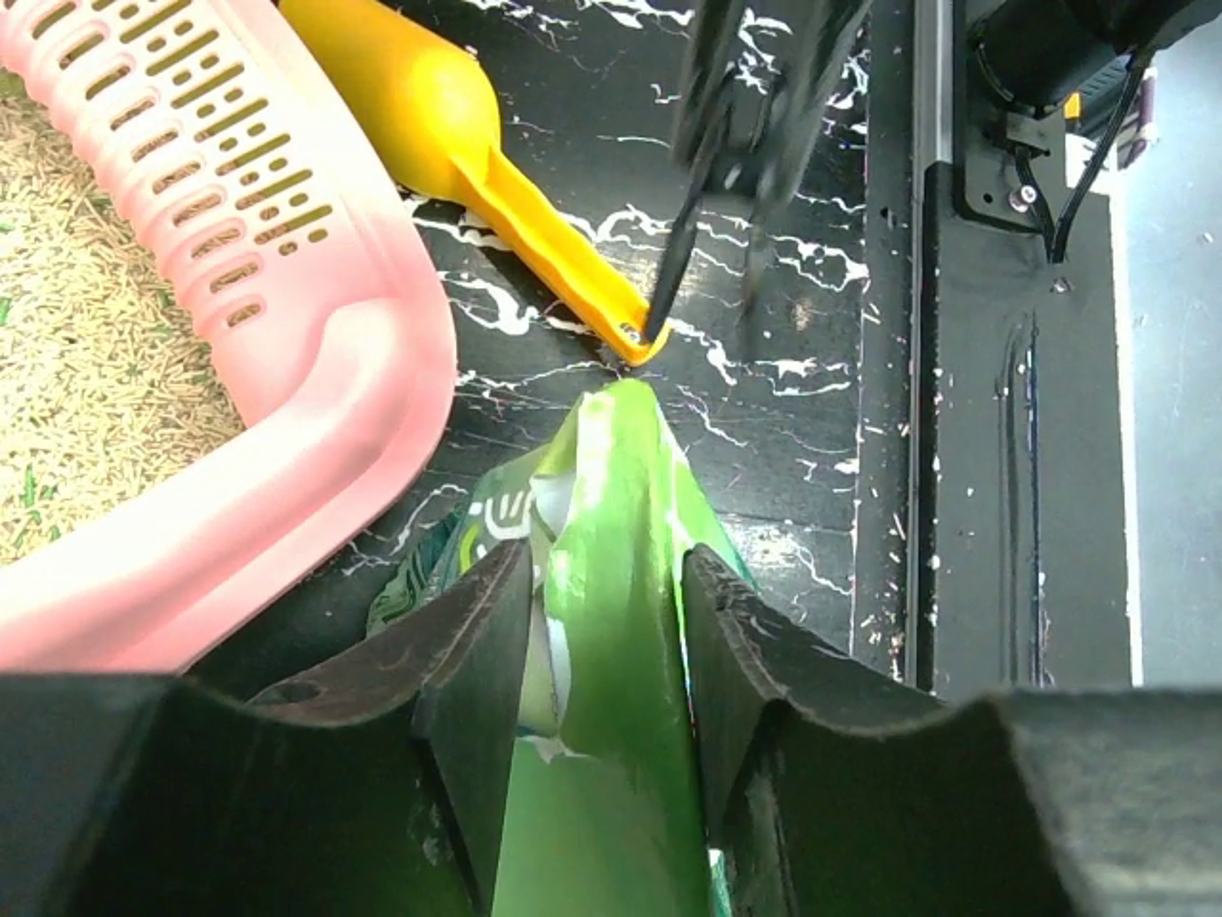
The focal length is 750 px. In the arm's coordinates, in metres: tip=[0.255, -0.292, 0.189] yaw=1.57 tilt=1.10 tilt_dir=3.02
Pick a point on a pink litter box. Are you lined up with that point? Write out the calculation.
Pink litter box: at (325, 383)
Going straight down, the gripper lands at: (604, 561)
Gap right in the picture ≈ -0.065 m
Gap up in the picture ≈ 0.054 m
Picture right, in the arm's axes = (cos(yaw), sin(yaw)) = (cos(1.57), sin(1.57)) = (0.001, 1.000)
Picture up, in the arm's axes = (-sin(yaw), cos(yaw)) = (-1.000, 0.001)
Move = gap right · picture right + gap up · picture up = -0.065 · (0.001, 1.000) + 0.054 · (-1.000, 0.001) = (-0.054, -0.065) m
New position = tip + move = (0.255, -0.292) + (-0.054, -0.065) = (0.201, -0.357) m
Distance to move = √((-0.054)² + (-0.065)²) = 0.085 m
Lined up (within 0.02 m)? 0.085 ≥ 0.02, so no
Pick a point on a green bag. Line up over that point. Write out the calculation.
Green bag: at (611, 497)
Going straight down, the gripper lands at: (604, 561)
Gap right in the picture ≈ -0.002 m
Gap up in the picture ≈ 0.010 m
Picture right, in the arm's axes = (cos(yaw), sin(yaw)) = (cos(1.57), sin(1.57)) = (0.001, 1.000)
Picture up, in the arm's axes = (-sin(yaw), cos(yaw)) = (-1.000, 0.001)
Move = gap right · picture right + gap up · picture up = -0.002 · (0.001, 1.000) + 0.010 · (-1.000, 0.001) = (-0.010, -0.002) m
New position = tip + move = (0.255, -0.292) + (-0.010, -0.002) = (0.245, -0.294) m
Distance to move = √((-0.010)² + (-0.002)²) = 0.010 m
Lined up before moving (within 0.02 m)? 0.010 < 0.02, so yes
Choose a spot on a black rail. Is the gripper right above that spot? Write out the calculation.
Black rail: at (974, 478)
Going straight down, the gripper lands at: (604, 561)
Gap right in the picture ≈ 0.238 m
Gap up in the picture ≈ 0.066 m
Picture right, in the arm's axes = (cos(yaw), sin(yaw)) = (cos(1.57), sin(1.57)) = (0.001, 1.000)
Picture up, in the arm's axes = (-sin(yaw), cos(yaw)) = (-1.000, 0.001)
Move = gap right · picture right + gap up · picture up = 0.238 · (0.001, 1.000) + 0.066 · (-1.000, 0.001) = (-0.066, 0.238) m
New position = tip + move = (0.255, -0.292) + (-0.066, 0.238) = (0.189, -0.054) m
Distance to move = √((-0.066)² + 0.238²) = 0.247 m
Lined up (within 0.02 m)? 0.247 ≥ 0.02, so no
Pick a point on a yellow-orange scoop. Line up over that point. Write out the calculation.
Yellow-orange scoop: at (440, 115)
Going straight down, the gripper lands at: (604, 561)
Gap right in the picture ≈ -0.041 m
Gap up in the picture ≈ 0.192 m
Picture right, in the arm's axes = (cos(yaw), sin(yaw)) = (cos(1.57), sin(1.57)) = (0.001, 1.000)
Picture up, in the arm's axes = (-sin(yaw), cos(yaw)) = (-1.000, 0.001)
Move = gap right · picture right + gap up · picture up = -0.041 · (0.001, 1.000) + 0.192 · (-1.000, 0.001) = (-0.192, -0.041) m
New position = tip + move = (0.255, -0.292) + (-0.192, -0.041) = (0.063, -0.333) m
Distance to move = √((-0.192)² + (-0.041)²) = 0.196 m
Lined up before moving (within 0.02 m)? 0.196 ≥ 0.02, so no
